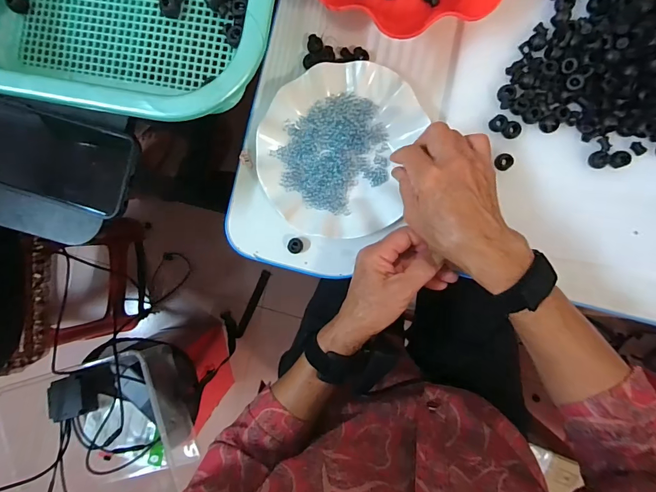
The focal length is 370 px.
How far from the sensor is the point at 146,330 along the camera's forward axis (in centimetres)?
106.3

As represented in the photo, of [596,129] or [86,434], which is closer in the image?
[596,129]

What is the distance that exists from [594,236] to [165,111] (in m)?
0.44

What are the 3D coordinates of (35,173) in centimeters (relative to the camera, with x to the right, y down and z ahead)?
(-32.6, -8.0, 38.3)

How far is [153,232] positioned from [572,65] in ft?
3.45

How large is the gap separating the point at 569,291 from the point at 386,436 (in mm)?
259

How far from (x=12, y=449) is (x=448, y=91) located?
900 millimetres

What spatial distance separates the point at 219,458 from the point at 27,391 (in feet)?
1.73

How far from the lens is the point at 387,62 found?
41.9cm

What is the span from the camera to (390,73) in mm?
398

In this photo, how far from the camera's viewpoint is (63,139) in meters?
0.41

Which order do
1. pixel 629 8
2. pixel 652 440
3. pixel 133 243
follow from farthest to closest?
1. pixel 133 243
2. pixel 629 8
3. pixel 652 440

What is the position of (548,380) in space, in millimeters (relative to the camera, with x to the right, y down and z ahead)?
(191, 118, 344)

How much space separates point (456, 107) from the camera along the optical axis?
1.367 feet

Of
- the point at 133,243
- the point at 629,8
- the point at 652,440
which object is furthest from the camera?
the point at 133,243

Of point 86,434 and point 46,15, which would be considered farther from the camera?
point 86,434

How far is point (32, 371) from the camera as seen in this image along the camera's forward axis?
2.242 ft

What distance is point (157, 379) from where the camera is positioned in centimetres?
70.7

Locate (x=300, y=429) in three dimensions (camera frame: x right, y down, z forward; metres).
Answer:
(-0.032, 0.203, 0.409)

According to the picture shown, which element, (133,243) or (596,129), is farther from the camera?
(133,243)

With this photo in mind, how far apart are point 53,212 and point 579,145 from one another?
52.4 centimetres

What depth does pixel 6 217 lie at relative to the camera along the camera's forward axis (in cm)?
32.5

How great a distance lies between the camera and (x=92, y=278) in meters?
1.10
